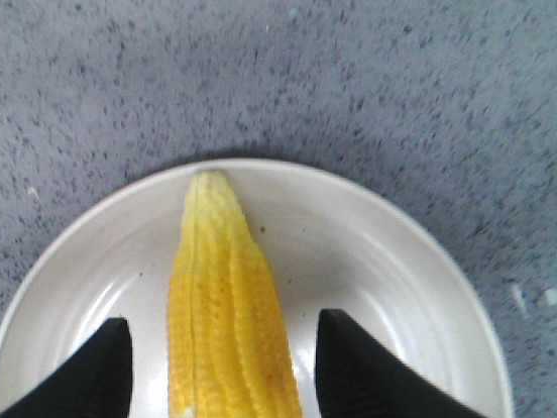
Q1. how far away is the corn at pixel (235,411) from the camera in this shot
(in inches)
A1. The estimated depth of the corn at pixel (235,411) from the camera is 6.0 inches.

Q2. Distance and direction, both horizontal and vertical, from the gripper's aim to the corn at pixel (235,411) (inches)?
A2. Lining the jaws up with the corn at pixel (235,411) requires a translation of 0.2 inches to the right and 1.5 inches down.

